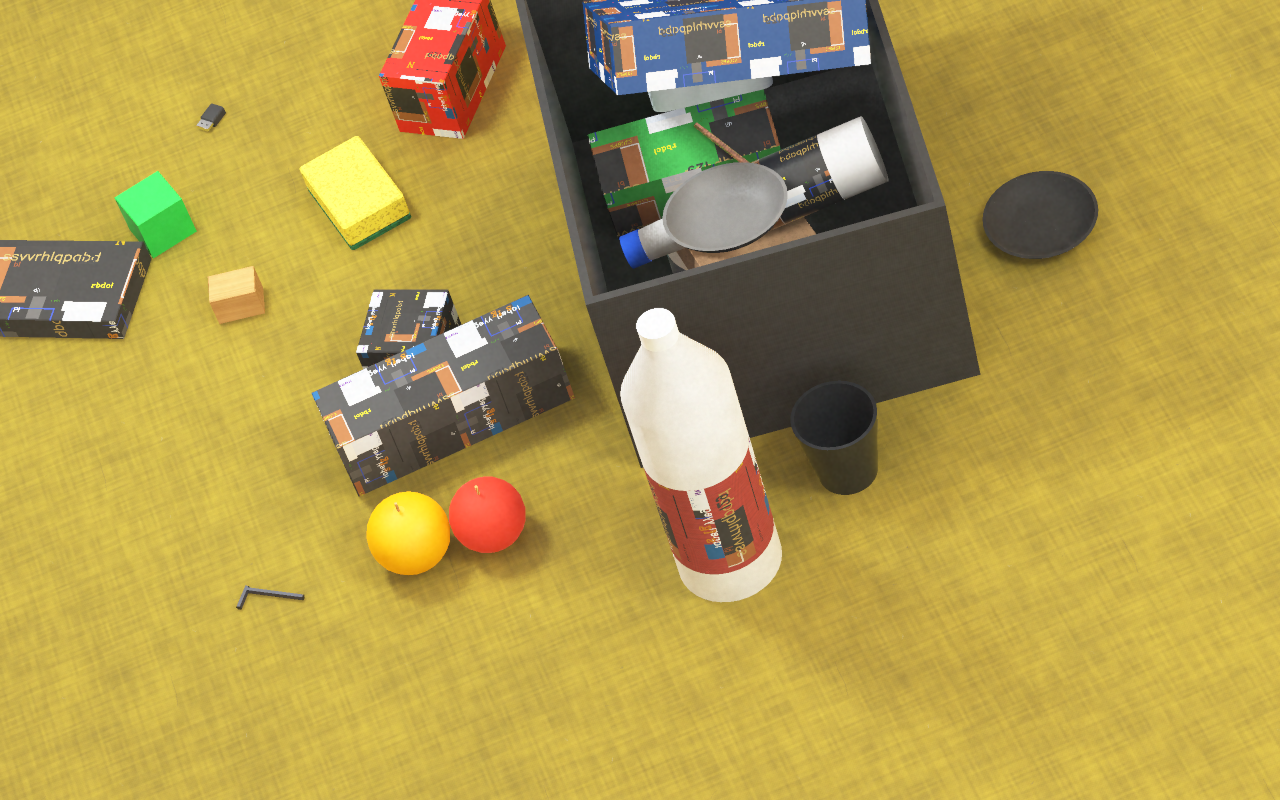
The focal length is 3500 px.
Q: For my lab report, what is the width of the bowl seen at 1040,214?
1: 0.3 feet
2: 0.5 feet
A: 1
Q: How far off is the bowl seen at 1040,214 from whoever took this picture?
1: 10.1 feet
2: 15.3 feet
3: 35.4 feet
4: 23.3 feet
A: 1
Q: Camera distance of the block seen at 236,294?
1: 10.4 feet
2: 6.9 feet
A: 1
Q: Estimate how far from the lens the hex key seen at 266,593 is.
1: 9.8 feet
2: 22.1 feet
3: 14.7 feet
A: 1
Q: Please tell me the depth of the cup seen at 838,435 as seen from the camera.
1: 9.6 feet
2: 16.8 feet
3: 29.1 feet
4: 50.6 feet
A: 1
